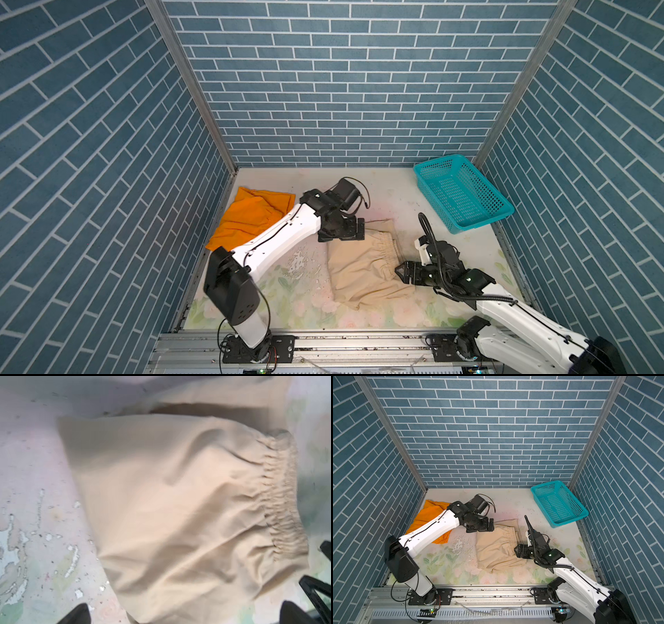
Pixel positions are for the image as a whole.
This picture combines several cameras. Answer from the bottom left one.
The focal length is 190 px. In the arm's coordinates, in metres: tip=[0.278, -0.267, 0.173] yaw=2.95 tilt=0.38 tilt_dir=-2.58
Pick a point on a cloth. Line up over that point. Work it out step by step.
Cloth: pixel (184, 496)
Going straight down, the gripper lands at: (151, 524)
Error right in the image ≈ 0.034 m
Error up in the image ≈ 0.029 m
Image right, in the arm's axes = (cos(yaw), sin(yaw)) = (cos(2.95), sin(2.95)) = (-0.982, 0.190)
Image up, in the arm's axes = (-sin(yaw), cos(yaw)) = (-0.190, -0.982)
Move = error right · image right + error up · image up = 0.034 · (-0.982, 0.190) + 0.029 · (-0.190, -0.982) = (-0.039, -0.022) m
Goal = tip + move = (0.278, -0.267) + (-0.039, -0.022) = (0.239, -0.289) m
Length of the move = √((-0.039)² + (-0.022)²) = 0.045 m
Lined up already (within 0.02 m)? 0.045 ≥ 0.02, so no
